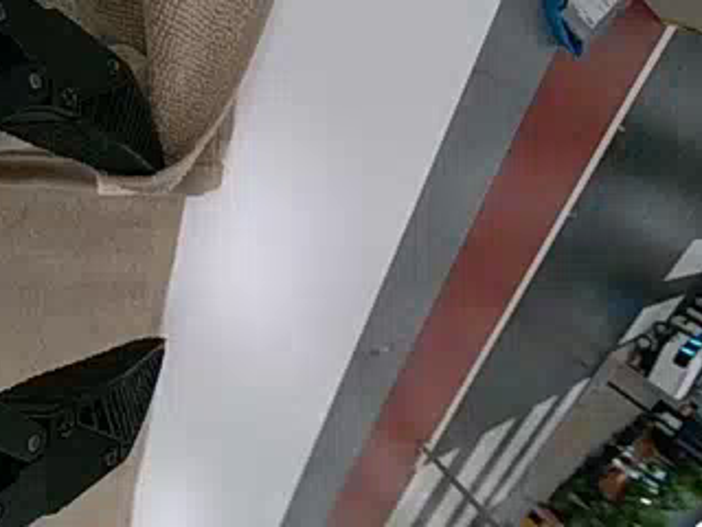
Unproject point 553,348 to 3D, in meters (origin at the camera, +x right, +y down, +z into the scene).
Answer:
(1.753, 0.732, 4.160)

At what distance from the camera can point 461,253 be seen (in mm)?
2314

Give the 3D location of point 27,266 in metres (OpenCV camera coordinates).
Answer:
(-0.153, 0.002, 0.219)

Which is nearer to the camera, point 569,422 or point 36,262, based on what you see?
point 36,262

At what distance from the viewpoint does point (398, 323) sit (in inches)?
90.03

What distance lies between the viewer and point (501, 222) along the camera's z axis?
7.808ft

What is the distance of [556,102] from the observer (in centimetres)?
209.4

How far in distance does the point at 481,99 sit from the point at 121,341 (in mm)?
1732

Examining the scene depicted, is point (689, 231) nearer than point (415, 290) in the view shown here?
No

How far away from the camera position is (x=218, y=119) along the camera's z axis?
0.217m

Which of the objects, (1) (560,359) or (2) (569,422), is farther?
(2) (569,422)

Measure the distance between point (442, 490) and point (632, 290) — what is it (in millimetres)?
2737

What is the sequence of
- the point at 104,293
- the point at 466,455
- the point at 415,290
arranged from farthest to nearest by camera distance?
the point at 466,455, the point at 415,290, the point at 104,293

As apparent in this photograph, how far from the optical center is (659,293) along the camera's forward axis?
5754 millimetres

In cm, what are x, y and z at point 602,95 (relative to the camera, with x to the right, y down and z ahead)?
(121.1, -81.2, 231.4)

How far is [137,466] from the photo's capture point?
0.346m

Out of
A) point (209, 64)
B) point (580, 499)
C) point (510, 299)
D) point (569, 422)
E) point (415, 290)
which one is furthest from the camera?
point (580, 499)

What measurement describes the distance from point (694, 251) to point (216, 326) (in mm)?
6836

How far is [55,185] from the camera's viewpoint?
0.204 metres

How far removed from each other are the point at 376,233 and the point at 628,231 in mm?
4029

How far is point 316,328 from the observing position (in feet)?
1.311

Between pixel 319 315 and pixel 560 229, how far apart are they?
9.261ft

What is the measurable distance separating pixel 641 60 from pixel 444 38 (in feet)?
8.581
